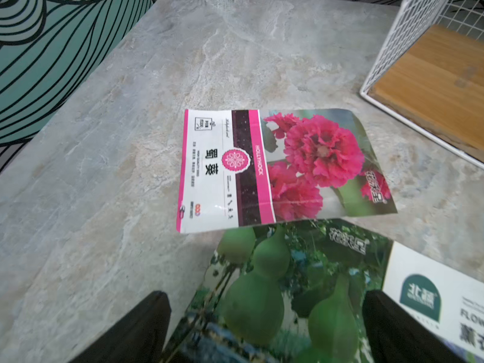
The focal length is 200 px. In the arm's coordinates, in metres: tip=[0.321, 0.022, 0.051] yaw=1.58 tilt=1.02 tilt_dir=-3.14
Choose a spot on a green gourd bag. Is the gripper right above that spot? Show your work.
Green gourd bag: at (287, 282)
Spot straight below the gripper: (267, 303)
Error right in the image ≈ 0.014 m
Error up in the image ≈ 0.012 m
Image right, in the arm's axes = (cos(yaw), sin(yaw)) = (cos(1.58), sin(1.58)) = (-0.009, 1.000)
Image up, in the arm's axes = (-sin(yaw), cos(yaw)) = (-1.000, -0.009)
Move = error right × image right + error up × image up = 0.014 × (-0.009, 1.000) + 0.012 × (-1.000, -0.009) = (-0.012, 0.014) m
Goal = tip + move = (0.321, 0.022) + (-0.012, 0.014) = (0.309, 0.036) m
Length of the move = √((-0.012)² + 0.014²) = 0.018 m
Lined up (within 0.02 m)? 0.018 < 0.02, so yes
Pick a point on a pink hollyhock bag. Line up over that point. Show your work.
Pink hollyhock bag: at (280, 169)
Spot straight below the gripper: (267, 303)
Error right in the image ≈ 0.012 m
Error up in the image ≈ 0.096 m
Image right, in the arm's axes = (cos(yaw), sin(yaw)) = (cos(1.58), sin(1.58)) = (-0.009, 1.000)
Image up, in the arm's axes = (-sin(yaw), cos(yaw)) = (-1.000, -0.009)
Move = error right × image right + error up × image up = 0.012 × (-0.009, 1.000) + 0.096 × (-1.000, -0.009) = (-0.096, 0.011) m
Goal = tip + move = (0.321, 0.022) + (-0.096, 0.011) = (0.225, 0.033) m
Length of the move = √((-0.096)² + 0.011²) = 0.097 m
Already lined up (within 0.02 m)? 0.097 ≥ 0.02, so no
